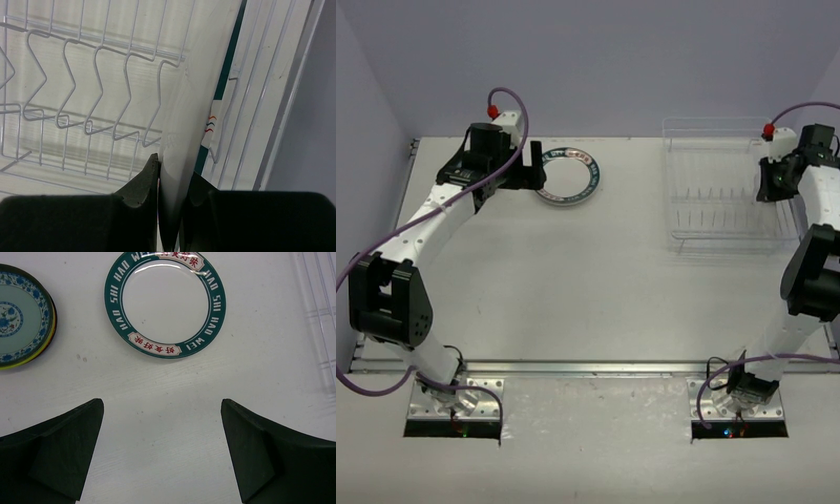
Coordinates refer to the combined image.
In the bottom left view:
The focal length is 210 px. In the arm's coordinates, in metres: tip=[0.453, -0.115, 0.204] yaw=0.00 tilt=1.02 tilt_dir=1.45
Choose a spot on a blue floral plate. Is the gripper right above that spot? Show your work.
Blue floral plate: at (18, 323)
Spot straight below the gripper: (145, 405)
Gap right in the image ≈ -0.190 m
Gap up in the image ≈ 0.122 m
Image right, in the arm's axes = (cos(yaw), sin(yaw)) = (cos(0.00), sin(0.00)) = (1.000, 0.000)
Image up, in the arm's axes = (-sin(yaw), cos(yaw)) = (0.000, 1.000)
Move = gap right × image right + gap up × image up = -0.190 × (1.000, 0.000) + 0.122 × (0.000, 1.000) = (-0.190, 0.122) m
New position = tip + move = (0.453, -0.115) + (-0.190, 0.122) = (0.263, 0.007) m
Distance to move = √((-0.190)² + 0.122²) = 0.226 m
Lined up (within 0.02 m)? 0.226 ≥ 0.02, so no
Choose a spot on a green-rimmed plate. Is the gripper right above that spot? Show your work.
Green-rimmed plate: at (165, 304)
Spot straight below the gripper: (145, 405)
Gap right in the image ≈ 0.034 m
Gap up in the image ≈ 0.178 m
Image right, in the arm's axes = (cos(yaw), sin(yaw)) = (cos(0.00), sin(0.00)) = (1.000, 0.000)
Image up, in the arm's axes = (-sin(yaw), cos(yaw)) = (0.000, 1.000)
Move = gap right × image right + gap up × image up = 0.034 × (1.000, 0.000) + 0.178 × (0.000, 1.000) = (0.034, 0.178) m
New position = tip + move = (0.453, -0.115) + (0.034, 0.178) = (0.487, 0.063) m
Distance to move = √(0.034² + 0.178²) = 0.181 m
Lined up (within 0.02 m)? 0.181 ≥ 0.02, so no
